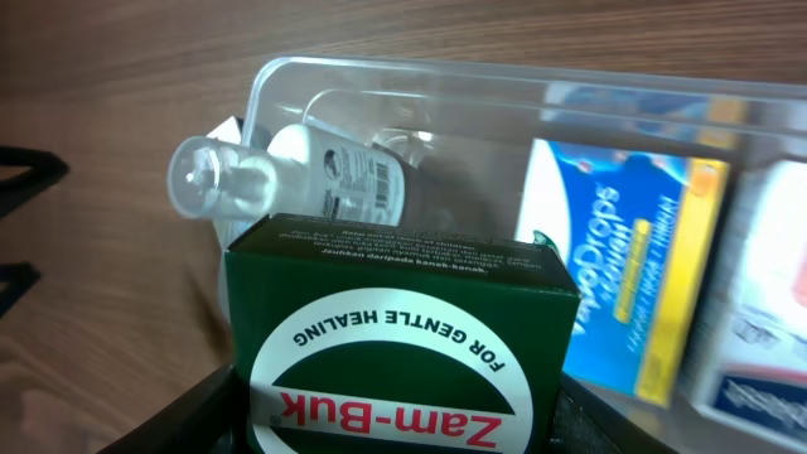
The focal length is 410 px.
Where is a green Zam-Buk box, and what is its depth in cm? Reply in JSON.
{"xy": [401, 325], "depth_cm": 7.3}
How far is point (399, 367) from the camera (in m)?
0.075
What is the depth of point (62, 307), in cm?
42.5
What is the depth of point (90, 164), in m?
0.407
